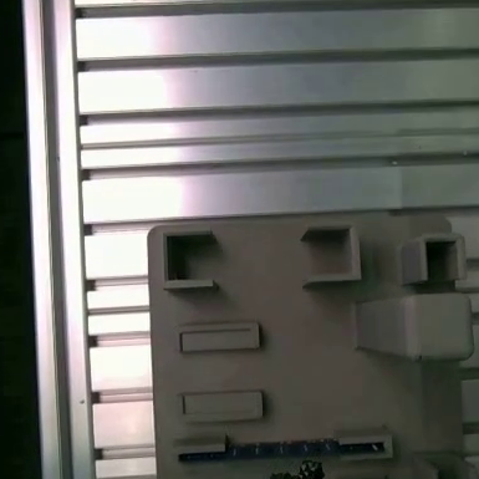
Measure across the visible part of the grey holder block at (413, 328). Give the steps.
Real span ≈ 2.8 cm
Endpoints: (412, 295), (415, 360)
Apparent span = sqrt((415 - 412)^2 + (360 - 295)^2) = 65 px
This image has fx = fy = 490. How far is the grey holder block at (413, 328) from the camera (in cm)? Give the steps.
Depth = focal length * real span / apparent span = 490 * 2.8 / 65 = 21.1 cm
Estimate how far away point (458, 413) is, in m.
0.35
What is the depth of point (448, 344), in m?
0.21
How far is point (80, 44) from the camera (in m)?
0.35
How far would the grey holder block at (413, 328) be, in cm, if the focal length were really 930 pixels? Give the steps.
Depth = focal length * real span / apparent span = 930 * 2.8 / 65 = 40.1 cm
